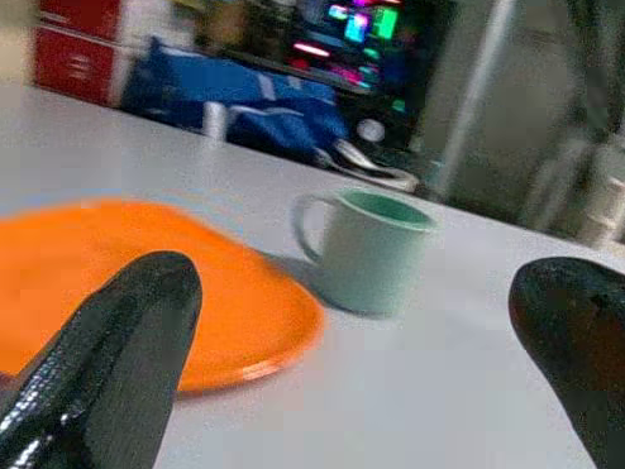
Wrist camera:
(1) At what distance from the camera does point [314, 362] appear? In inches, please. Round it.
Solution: 12
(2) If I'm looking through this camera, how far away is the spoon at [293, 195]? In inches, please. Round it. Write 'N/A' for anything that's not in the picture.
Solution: N/A
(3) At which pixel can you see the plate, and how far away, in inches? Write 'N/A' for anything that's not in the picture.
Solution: [72, 274], 13 in
